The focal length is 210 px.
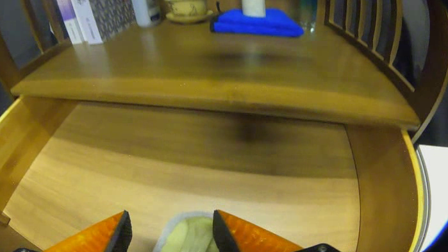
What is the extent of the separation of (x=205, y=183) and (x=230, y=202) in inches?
1.50

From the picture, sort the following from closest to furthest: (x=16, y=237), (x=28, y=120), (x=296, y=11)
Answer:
(x=16, y=237)
(x=28, y=120)
(x=296, y=11)

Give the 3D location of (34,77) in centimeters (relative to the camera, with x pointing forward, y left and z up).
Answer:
(20.8, 27.3, 8.6)

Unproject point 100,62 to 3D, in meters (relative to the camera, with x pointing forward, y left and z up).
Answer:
(0.226, 0.155, 0.097)

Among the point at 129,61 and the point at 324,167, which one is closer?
the point at 129,61

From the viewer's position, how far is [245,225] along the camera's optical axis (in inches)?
4.72

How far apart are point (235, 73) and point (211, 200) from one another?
0.494 ft

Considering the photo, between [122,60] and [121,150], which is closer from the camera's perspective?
[122,60]

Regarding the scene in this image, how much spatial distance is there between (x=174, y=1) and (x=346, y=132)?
372mm

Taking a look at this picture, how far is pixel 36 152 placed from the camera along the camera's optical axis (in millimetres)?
231

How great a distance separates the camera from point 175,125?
0.295 meters

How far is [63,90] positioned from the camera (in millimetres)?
180

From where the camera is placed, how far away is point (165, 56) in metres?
0.231

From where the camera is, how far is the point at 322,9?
370mm

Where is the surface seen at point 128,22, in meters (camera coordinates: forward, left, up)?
(0.348, 0.180, 0.247)

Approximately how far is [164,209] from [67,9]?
0.413 m

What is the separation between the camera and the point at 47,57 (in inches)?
9.99

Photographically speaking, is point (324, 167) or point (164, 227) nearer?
point (164, 227)

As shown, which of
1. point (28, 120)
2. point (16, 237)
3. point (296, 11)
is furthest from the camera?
point (296, 11)

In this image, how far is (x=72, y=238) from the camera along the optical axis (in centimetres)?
7.8

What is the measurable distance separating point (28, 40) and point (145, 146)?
84.2cm

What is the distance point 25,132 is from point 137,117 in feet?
0.612

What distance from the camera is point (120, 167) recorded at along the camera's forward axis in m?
0.237
